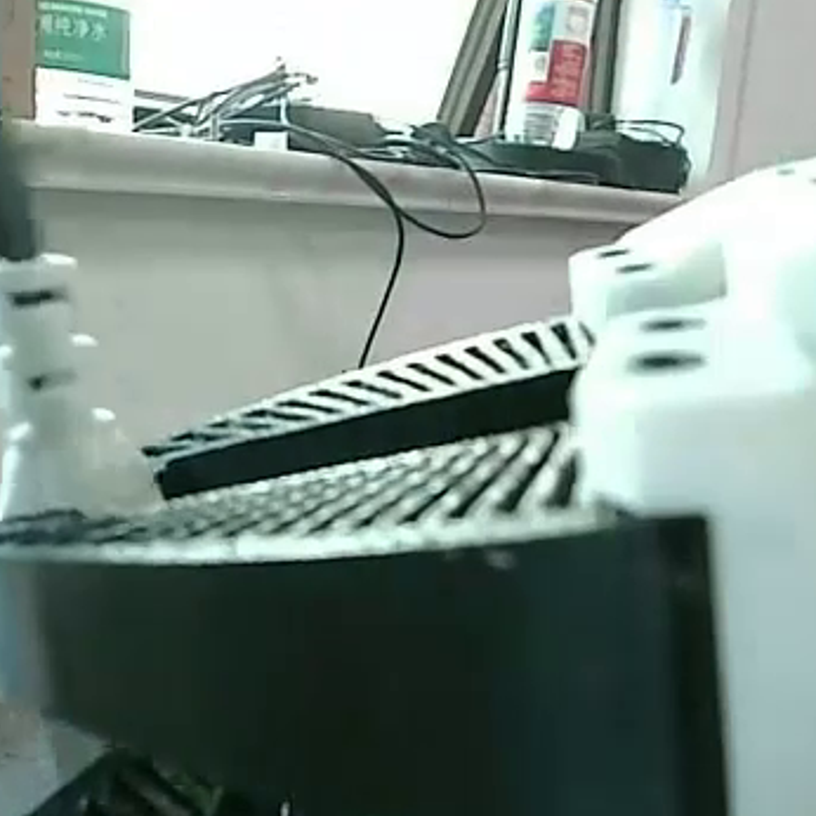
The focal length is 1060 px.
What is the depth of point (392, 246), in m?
0.694
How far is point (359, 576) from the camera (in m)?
0.069
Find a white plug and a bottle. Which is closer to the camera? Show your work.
White plug: pixel (67, 461), depth ≈ 10.8 cm
Bottle: pixel (569, 36), depth ≈ 73.4 cm
Comparison: 10.8 < 73.4
Closer: white plug
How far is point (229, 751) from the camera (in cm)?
7.7
